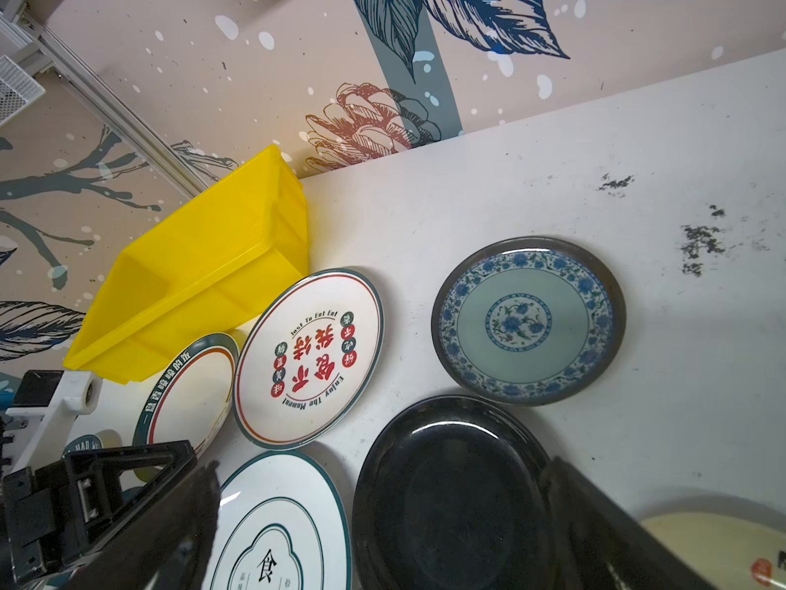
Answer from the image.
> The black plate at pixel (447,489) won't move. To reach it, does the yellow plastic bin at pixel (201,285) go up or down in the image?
down
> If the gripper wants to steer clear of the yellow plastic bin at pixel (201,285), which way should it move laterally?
right
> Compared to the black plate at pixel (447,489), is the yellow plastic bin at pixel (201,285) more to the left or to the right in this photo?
left
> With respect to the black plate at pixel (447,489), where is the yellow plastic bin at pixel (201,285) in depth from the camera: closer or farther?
farther
